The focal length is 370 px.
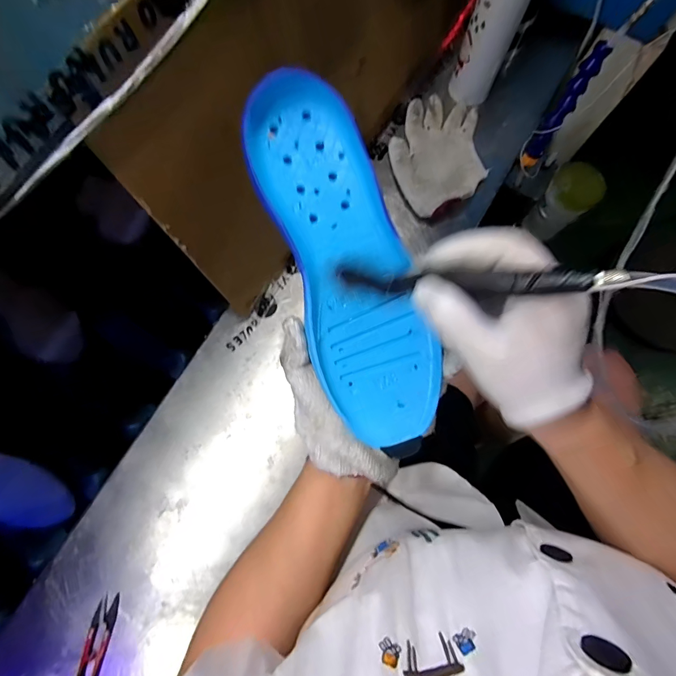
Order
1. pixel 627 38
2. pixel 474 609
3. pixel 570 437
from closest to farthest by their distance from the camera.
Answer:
pixel 474 609
pixel 570 437
pixel 627 38

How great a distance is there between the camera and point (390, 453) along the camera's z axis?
0.260m

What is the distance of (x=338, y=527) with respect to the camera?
29.3 centimetres

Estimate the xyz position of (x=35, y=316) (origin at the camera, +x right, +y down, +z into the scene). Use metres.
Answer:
(-0.377, -0.026, 0.467)

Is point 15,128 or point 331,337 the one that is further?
point 331,337

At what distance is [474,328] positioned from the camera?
0.196 meters

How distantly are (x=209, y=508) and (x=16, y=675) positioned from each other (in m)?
0.269

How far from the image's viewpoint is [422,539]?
0.833 feet

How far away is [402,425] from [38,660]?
51.3 centimetres

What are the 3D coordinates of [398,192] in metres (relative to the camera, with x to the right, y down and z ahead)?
(0.089, -0.214, 0.549)

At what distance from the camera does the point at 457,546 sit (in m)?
0.241

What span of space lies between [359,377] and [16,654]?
52.6 centimetres

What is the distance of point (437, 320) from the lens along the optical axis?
201 millimetres

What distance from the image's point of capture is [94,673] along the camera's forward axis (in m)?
0.418

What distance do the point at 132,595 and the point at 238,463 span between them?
18.8 cm

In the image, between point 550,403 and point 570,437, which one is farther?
point 570,437

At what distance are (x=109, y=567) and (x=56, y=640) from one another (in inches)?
3.62

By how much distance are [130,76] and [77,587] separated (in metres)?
0.526

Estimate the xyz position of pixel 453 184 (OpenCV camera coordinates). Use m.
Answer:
(0.162, -0.216, 0.528)

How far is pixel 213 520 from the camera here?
0.455 metres

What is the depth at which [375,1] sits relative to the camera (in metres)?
0.393

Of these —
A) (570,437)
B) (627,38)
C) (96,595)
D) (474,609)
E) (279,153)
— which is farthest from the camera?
(627,38)

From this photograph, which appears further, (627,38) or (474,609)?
(627,38)
